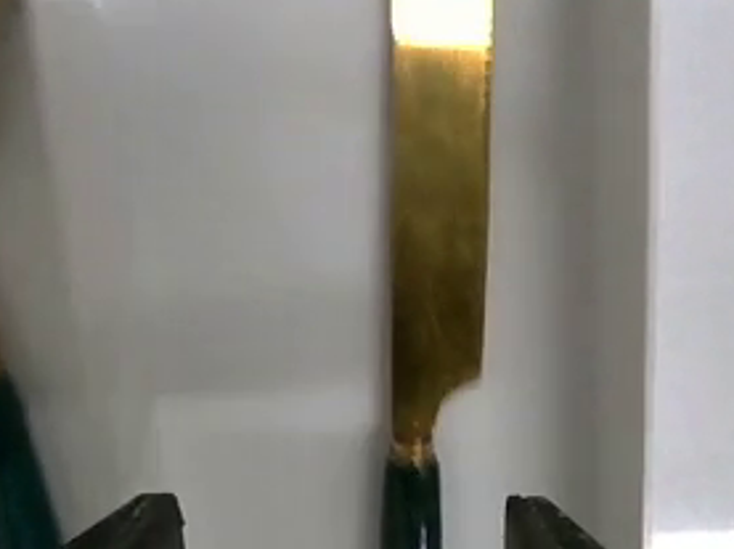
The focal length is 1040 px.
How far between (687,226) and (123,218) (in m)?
0.094

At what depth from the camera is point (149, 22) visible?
16.8 centimetres

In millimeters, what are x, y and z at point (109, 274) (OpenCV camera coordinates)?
(-43, 0, 176)

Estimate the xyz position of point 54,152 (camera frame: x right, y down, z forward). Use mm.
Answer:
(-50, -19, 171)

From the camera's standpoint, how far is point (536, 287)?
178 millimetres

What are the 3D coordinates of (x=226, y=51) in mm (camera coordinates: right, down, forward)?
(-22, -35, 169)

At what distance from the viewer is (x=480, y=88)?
0.168 metres

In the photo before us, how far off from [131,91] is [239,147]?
1.9 cm

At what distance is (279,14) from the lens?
0.551 feet

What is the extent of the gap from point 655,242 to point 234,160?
0.235ft

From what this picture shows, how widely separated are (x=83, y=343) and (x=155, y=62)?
0.048m

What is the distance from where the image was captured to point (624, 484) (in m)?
0.186

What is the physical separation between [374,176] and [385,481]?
0.173ft

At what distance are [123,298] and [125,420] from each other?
0.86 inches

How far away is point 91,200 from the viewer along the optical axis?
0.568 feet

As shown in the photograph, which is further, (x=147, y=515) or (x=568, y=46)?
(x=568, y=46)

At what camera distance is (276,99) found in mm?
171

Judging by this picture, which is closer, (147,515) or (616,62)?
(147,515)

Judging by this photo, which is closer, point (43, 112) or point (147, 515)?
point (147, 515)

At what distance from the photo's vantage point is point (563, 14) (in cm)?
16.9

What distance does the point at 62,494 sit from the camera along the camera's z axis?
0.183 meters
